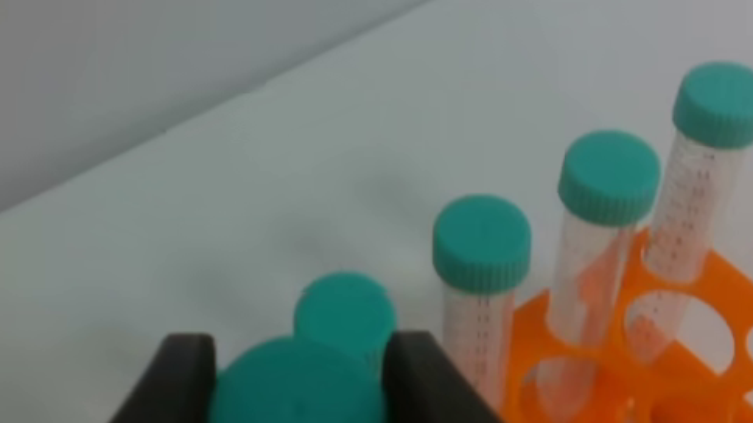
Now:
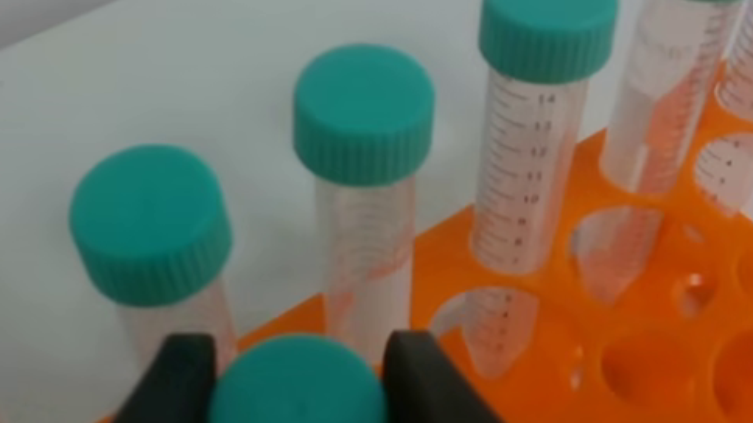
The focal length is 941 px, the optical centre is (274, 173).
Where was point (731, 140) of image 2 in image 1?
[654, 293]
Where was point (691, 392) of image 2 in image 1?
out of view
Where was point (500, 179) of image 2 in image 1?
[457, 349]
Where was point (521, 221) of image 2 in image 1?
[477, 378]
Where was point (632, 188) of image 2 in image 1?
[571, 340]
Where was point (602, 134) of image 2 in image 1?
[545, 295]
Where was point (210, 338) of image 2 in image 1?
on the gripper
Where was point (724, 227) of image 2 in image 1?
[644, 373]
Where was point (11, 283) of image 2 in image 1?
[69, 400]
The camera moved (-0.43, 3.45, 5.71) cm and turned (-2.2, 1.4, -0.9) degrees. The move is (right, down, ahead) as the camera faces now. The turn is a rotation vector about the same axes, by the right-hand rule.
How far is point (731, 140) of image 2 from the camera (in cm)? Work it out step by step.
In image 1: (654, 293)
Lens distortion: small
Without the rotation = (654, 293) rotated by (2.2, -1.4, 0.9) degrees = (624, 261)
Parallax in y = 261 - 140 = 121 px
Pixels from centre = 261 - 173 = 88 px
Depth = (focal length · move down - pixels from centre · move ahead) / parallax = (941 · 3.45 - 88 · 5.71) / 121 = (3246.45 - 502.48) / 121 = 2743.97 / 121 = 22.7 cm
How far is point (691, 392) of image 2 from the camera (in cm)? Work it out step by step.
In image 1: out of view, so can't triangulate
Estimated depth ≈ 19.1 cm
